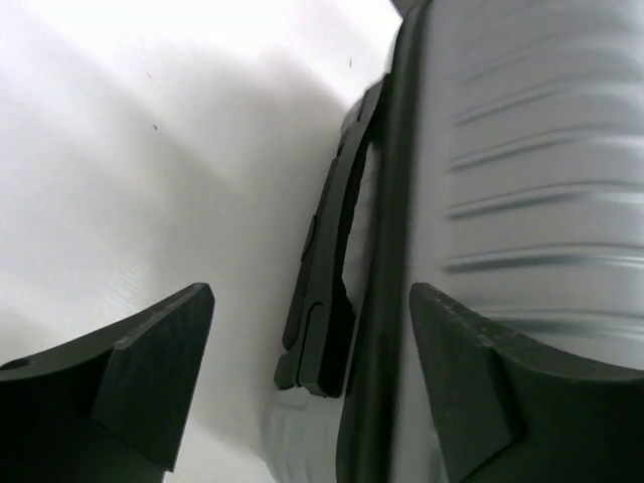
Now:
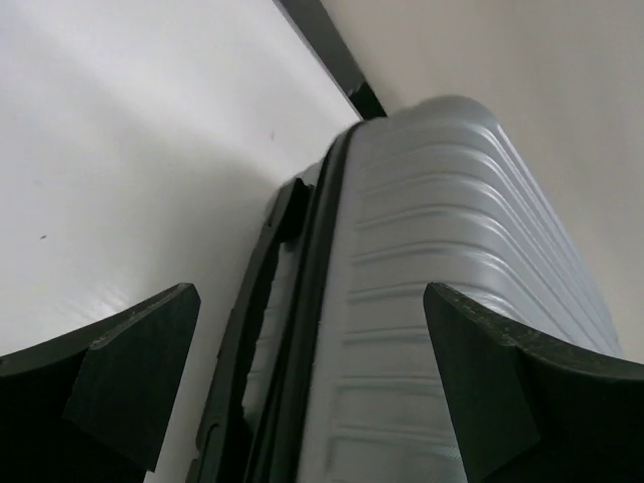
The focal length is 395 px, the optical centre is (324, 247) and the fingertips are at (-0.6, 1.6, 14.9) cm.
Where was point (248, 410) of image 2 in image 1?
[349, 291]
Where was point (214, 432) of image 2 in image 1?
[315, 311]
